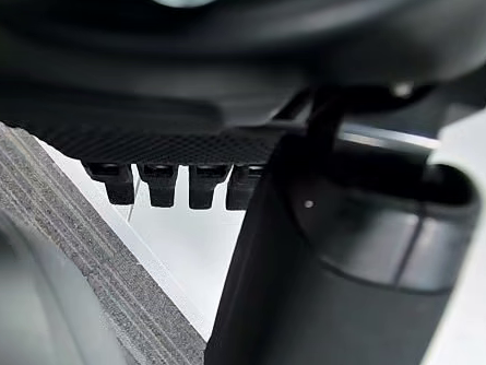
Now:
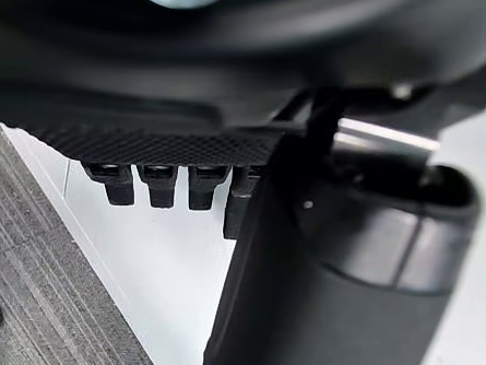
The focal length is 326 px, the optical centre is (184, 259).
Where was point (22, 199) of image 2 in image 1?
[83, 228]
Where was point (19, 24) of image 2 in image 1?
on the gripper
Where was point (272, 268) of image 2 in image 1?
on the gripper
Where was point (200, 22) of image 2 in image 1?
on the gripper
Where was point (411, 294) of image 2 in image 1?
on the gripper
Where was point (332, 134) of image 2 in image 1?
on the gripper
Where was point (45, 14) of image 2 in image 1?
on the gripper
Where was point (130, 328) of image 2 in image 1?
hidden
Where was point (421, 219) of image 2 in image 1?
on the gripper
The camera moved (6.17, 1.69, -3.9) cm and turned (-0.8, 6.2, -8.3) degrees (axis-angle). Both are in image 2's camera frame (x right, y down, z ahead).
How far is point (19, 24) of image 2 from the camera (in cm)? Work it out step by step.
Same point in image 1: it moves with the camera, so can't triangulate
Depth by eye ≈ 4.0 cm
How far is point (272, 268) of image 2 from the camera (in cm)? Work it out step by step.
Same point in image 1: it moves with the camera, so can't triangulate
Depth by eye ≈ 4.3 cm
